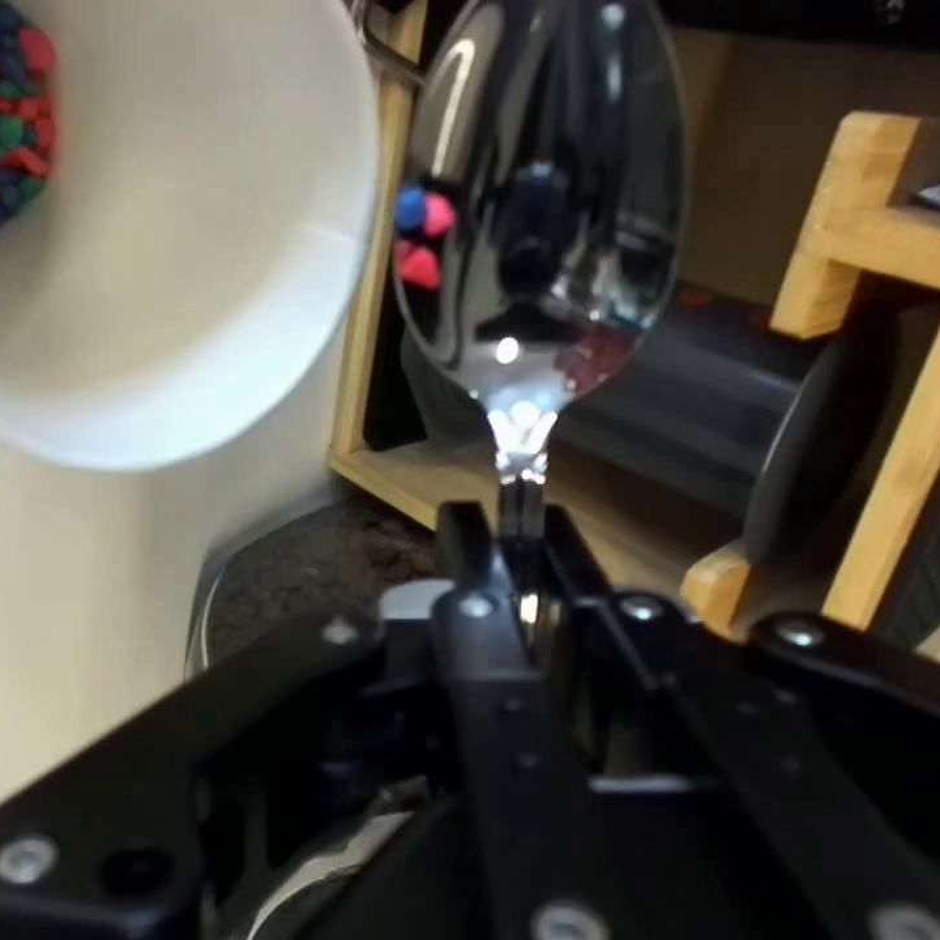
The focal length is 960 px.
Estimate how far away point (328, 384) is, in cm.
35.8
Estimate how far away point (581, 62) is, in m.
0.13
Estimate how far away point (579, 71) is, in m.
0.13
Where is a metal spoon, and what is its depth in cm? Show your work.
Position in the image: (545, 158)
Edge pixels: (394, 242), (680, 242)
Span in the image = 680 − 394 = 286 px
Real span ≈ 4.4 cm
Depth = focal length × real span / span in the image = 960 × 4.4 / 286 = 14.8 cm
